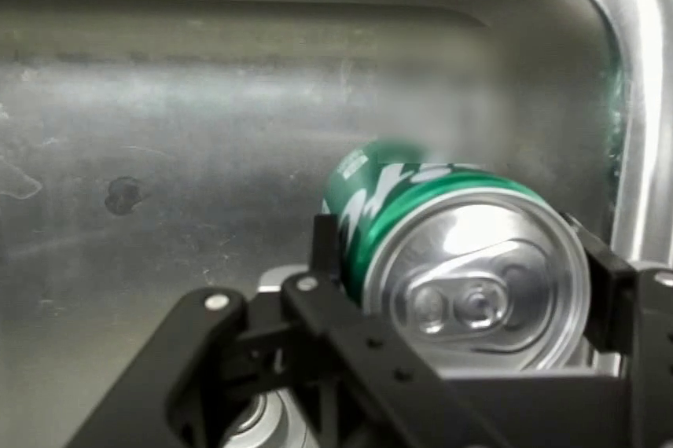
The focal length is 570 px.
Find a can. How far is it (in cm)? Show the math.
Position in the image: (465, 257)
Endpoints: (340, 229), (587, 311)
Span in the image = √((587 - 340)² + (311 - 229)²) = 260 px
Physical span ≈ 6.7 cm
Distance = focal length · physical span / span in the image = 570 · 6.7 / 260 = 14.7 cm
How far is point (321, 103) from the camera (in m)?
0.343
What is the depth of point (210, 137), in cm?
34.0
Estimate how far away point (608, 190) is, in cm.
24.5
